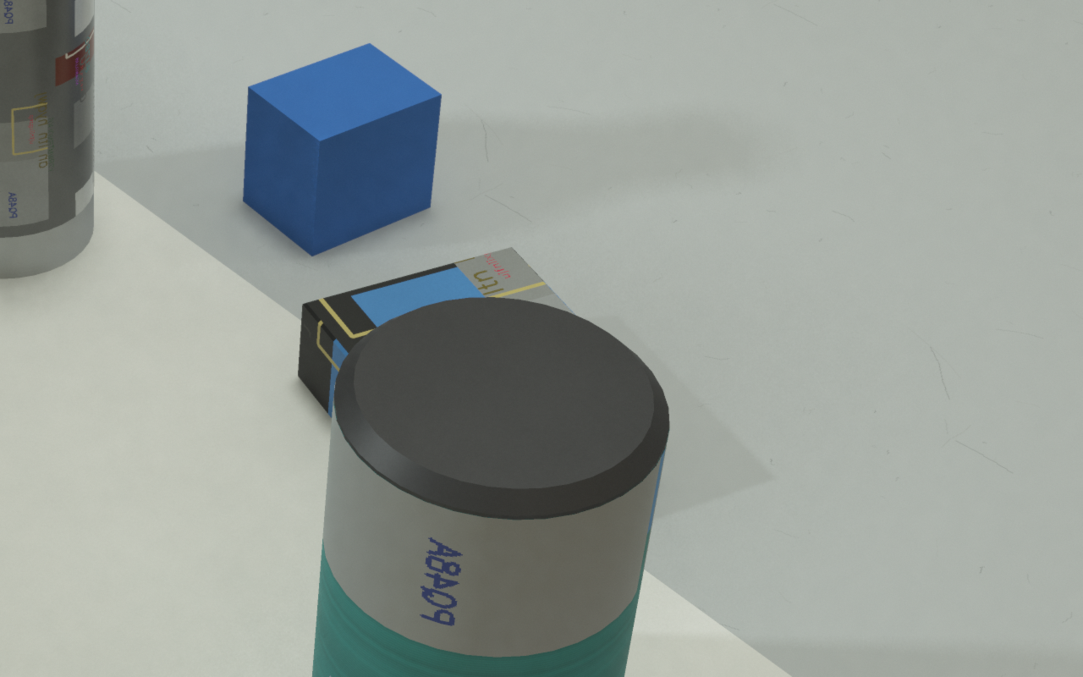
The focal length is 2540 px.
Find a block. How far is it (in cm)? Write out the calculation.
Pixel: (340, 148)
Edges: (243, 184), (439, 114)
Size in pixels = √((439 − 243)² + (184 − 114)²) = 208 px
True size ≈ 6.5 cm
Depth = focal length × true size / size in pixels = 2540 × 6.5 / 208 = 79.4 cm
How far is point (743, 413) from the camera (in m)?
0.735
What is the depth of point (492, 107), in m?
0.849
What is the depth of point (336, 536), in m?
0.560
